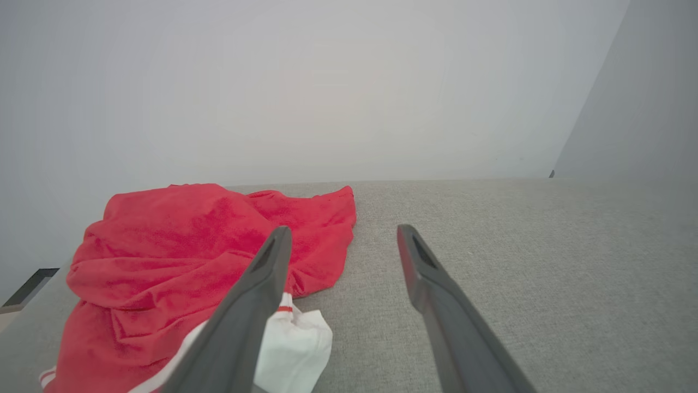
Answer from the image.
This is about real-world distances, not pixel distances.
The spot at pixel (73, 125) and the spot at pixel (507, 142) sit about 35.4 in from each other.
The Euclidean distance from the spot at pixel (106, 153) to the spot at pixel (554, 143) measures 38.7 in.
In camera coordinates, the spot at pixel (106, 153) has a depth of 21.0 in.
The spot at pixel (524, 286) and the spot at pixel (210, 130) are 22.0 in apart.
